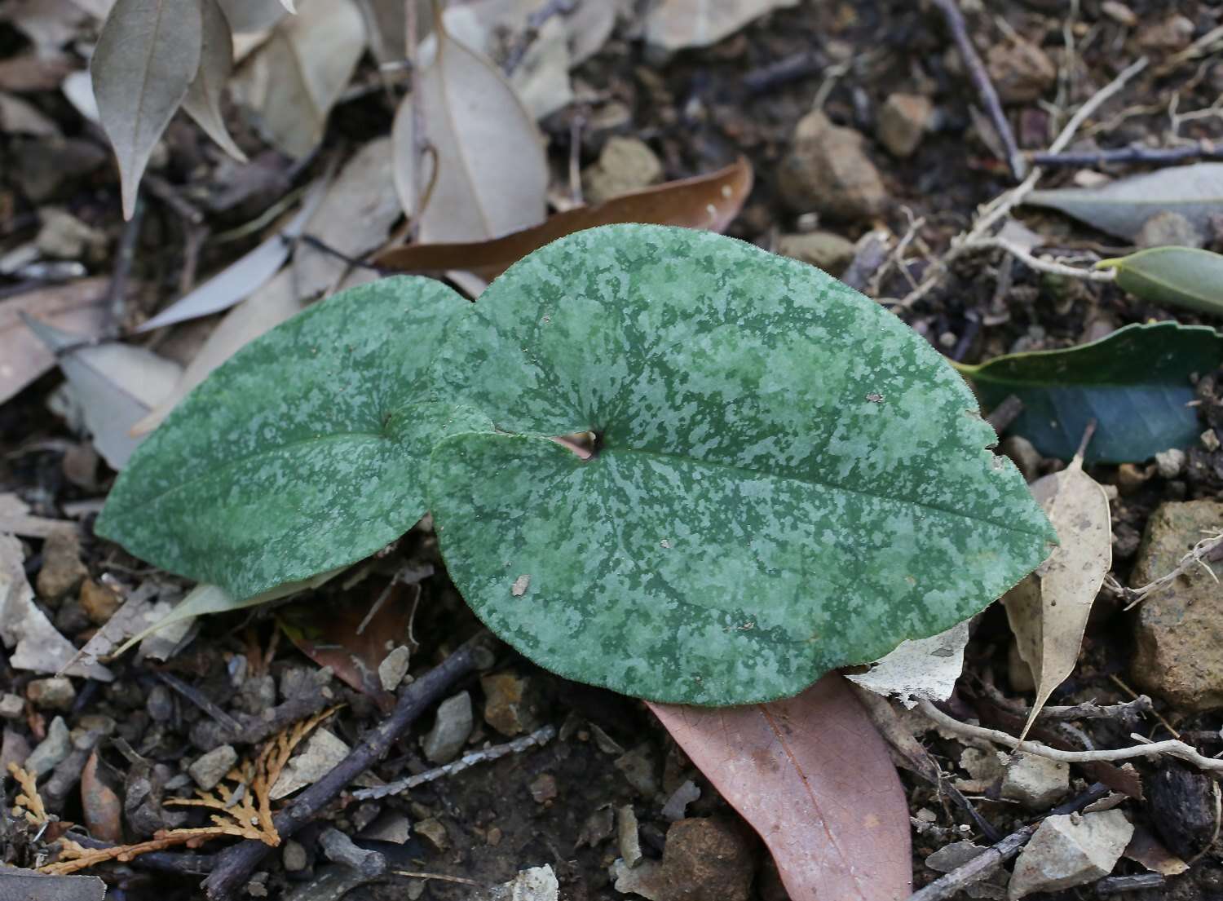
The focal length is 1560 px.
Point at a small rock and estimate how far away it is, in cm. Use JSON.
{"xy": [1070, 852], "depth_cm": 20.2}
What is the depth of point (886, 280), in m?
0.26
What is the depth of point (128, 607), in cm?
24.1
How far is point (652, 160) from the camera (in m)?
0.29
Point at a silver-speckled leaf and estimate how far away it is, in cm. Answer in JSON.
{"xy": [714, 470], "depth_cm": 21.0}
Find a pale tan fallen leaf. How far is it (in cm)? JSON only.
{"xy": [1061, 578], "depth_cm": 21.7}
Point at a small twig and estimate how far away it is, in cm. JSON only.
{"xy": [460, 766], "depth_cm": 22.1}
